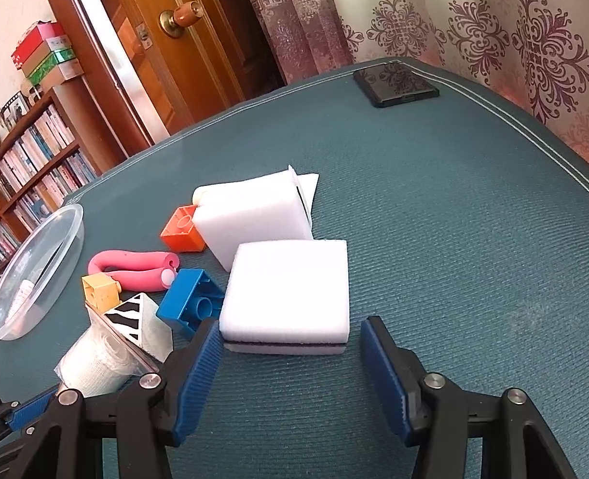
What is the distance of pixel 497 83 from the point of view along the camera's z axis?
25.6 centimetres

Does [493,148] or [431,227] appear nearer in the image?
[431,227]

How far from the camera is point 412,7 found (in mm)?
361

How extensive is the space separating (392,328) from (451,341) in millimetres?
28

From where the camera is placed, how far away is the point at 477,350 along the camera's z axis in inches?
4.00

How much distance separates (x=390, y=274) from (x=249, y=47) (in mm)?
851

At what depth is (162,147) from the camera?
47.7cm

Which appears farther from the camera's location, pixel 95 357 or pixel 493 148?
pixel 493 148

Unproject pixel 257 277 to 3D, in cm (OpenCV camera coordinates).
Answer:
(-1.6, 1.6, 12.7)

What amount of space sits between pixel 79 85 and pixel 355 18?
1202 mm

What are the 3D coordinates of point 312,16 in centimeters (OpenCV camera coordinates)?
(3.9, -44.7, 47.0)

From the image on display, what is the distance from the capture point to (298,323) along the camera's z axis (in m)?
0.11

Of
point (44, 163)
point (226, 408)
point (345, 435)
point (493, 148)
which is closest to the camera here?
point (345, 435)

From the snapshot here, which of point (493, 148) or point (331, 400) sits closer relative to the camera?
point (331, 400)

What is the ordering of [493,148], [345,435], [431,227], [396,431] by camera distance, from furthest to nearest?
[493,148]
[431,227]
[345,435]
[396,431]

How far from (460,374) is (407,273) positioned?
59mm

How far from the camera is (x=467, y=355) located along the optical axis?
0.336 ft

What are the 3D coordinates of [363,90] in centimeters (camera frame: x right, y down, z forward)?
(9.1, -19.5, 34.5)

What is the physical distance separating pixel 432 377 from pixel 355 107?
1.004ft

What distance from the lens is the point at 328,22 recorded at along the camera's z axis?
47.7cm

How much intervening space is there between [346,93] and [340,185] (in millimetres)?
213

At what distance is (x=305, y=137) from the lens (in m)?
0.29

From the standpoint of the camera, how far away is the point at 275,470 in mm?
95
